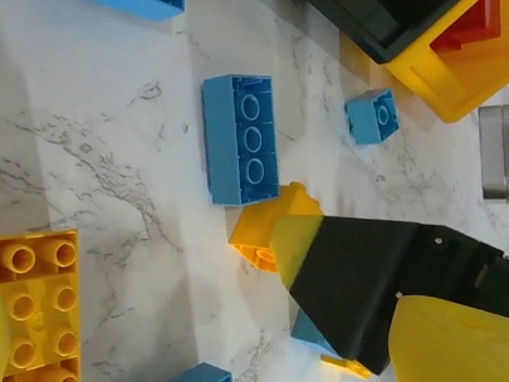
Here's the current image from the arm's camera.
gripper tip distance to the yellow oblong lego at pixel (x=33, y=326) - 9.9 cm
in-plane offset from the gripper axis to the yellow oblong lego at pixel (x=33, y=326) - 5.8 cm left, 6.0 cm down
